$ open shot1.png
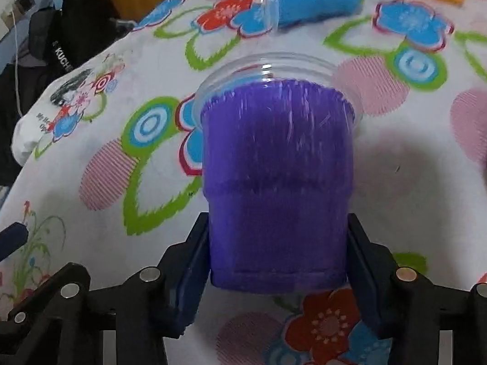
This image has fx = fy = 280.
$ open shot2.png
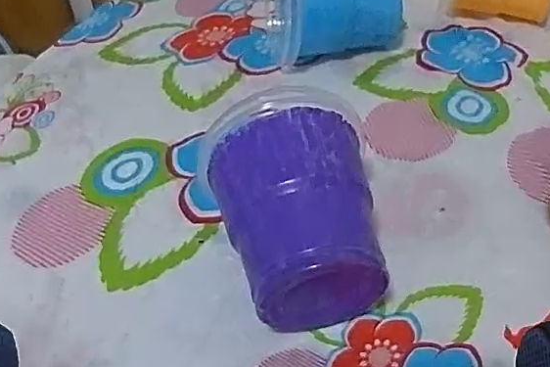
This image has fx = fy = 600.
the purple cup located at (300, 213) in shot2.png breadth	5.9 centimeters
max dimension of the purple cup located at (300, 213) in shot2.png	9.1 centimeters
